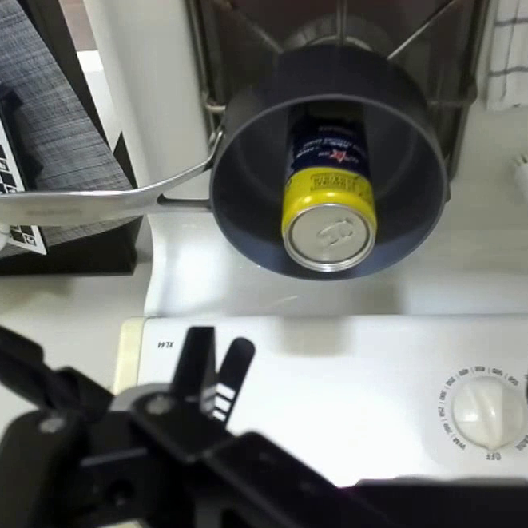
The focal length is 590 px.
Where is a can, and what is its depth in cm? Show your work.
Position in the image: (327, 224)
Edges: (285, 187), (371, 187)
Size in the image = 371 - 285 = 86 px
Real size ≈ 5.1 cm
Depth = focal length * real size / size in the image = 590 * 5.1 / 86 = 35.0 cm
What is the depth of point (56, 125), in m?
0.70
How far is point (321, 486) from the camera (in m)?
0.09
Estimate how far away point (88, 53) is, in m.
0.65
